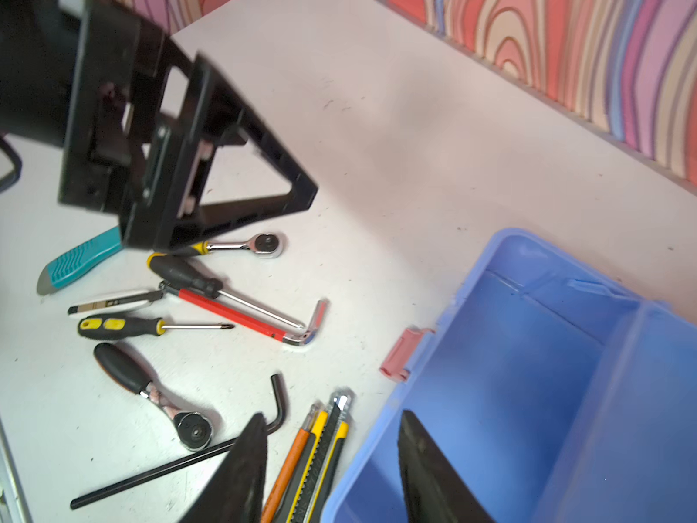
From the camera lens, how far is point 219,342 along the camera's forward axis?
0.965ft

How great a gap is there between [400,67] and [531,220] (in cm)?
27.8

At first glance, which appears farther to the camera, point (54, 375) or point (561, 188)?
point (561, 188)

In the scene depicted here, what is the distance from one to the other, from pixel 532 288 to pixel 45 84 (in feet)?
1.17

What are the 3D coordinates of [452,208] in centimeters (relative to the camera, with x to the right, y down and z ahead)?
(12.0, -5.8, 35.2)

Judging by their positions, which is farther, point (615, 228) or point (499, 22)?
point (499, 22)

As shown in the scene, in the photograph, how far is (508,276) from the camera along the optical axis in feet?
1.01

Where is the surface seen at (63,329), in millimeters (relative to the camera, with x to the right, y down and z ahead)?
(-312, 70, 297)

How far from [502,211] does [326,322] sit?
236 mm

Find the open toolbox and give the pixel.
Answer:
(505, 385)

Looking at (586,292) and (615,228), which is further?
(615,228)

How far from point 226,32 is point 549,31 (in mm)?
480

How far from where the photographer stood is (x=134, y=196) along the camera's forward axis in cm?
10.4

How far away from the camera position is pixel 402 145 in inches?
15.24

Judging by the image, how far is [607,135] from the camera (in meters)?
0.41

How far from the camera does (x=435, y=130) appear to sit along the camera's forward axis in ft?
1.30

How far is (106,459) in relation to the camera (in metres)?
0.26

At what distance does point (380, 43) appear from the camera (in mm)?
462
